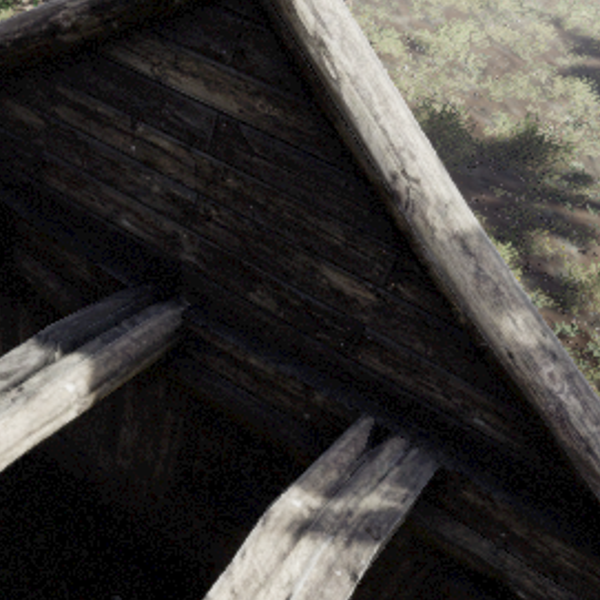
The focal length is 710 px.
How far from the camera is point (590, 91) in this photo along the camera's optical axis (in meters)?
21.0

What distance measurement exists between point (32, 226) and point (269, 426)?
8.57ft

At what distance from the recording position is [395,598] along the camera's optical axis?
6085mm

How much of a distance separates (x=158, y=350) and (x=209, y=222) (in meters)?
1.03

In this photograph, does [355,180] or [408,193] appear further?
[355,180]

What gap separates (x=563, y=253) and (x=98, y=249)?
1136cm

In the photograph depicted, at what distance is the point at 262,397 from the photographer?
5.45 m

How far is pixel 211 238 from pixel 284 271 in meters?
0.62

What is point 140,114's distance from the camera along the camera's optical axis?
5146mm

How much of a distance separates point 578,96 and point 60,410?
19159mm

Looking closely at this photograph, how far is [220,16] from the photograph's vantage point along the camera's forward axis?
15.2 ft

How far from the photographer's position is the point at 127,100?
516 centimetres

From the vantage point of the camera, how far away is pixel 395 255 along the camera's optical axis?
15.4 ft

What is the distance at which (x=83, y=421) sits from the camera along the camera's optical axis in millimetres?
7177

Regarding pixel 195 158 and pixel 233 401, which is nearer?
pixel 195 158

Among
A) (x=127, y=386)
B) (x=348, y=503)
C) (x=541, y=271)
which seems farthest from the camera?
(x=541, y=271)

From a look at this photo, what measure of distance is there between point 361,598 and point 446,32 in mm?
17076

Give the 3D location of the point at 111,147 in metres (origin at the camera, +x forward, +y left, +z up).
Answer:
(5.36, 1.47, 1.15)

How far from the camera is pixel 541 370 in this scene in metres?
4.39

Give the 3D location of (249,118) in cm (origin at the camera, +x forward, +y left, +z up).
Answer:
(479, 38, 118)

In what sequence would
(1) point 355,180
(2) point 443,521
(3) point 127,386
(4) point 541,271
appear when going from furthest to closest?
(4) point 541,271 > (3) point 127,386 > (2) point 443,521 > (1) point 355,180

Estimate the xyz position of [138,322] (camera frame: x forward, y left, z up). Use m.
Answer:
(5.14, 1.22, -0.17)

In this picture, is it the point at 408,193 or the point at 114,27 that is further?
the point at 114,27
